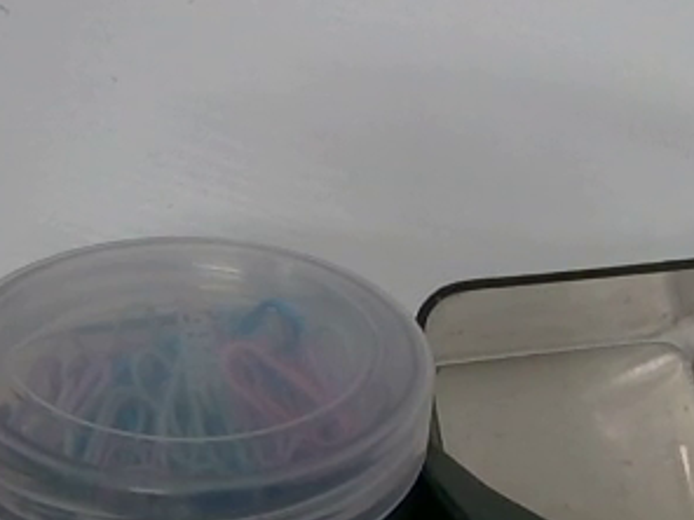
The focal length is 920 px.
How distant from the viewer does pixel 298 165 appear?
0.22 metres

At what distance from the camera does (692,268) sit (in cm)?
22.4

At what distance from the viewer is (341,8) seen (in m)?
0.23

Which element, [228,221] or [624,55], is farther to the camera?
[624,55]

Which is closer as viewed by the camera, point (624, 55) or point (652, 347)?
point (652, 347)

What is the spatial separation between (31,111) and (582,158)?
0.432ft

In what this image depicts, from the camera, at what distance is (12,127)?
8.32 inches

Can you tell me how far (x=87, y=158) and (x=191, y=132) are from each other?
0.082ft

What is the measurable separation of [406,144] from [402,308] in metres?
0.04

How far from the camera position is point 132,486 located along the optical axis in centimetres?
9.7

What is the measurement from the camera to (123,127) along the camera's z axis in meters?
0.21

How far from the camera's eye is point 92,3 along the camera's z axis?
22.4cm

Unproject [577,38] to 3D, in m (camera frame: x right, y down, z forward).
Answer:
(0.056, -0.054, 0.240)

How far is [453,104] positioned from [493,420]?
0.08 m

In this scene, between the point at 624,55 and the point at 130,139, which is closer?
the point at 130,139

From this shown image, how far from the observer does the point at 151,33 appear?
224 mm

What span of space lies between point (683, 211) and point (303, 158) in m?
0.09

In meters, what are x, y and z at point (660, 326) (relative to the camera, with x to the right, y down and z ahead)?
(0.070, 0.016, 0.218)

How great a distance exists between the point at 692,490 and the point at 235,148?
0.13 meters

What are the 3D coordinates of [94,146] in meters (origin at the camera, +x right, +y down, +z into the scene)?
(-0.059, -0.027, 0.213)

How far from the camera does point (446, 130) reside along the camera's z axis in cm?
22.7
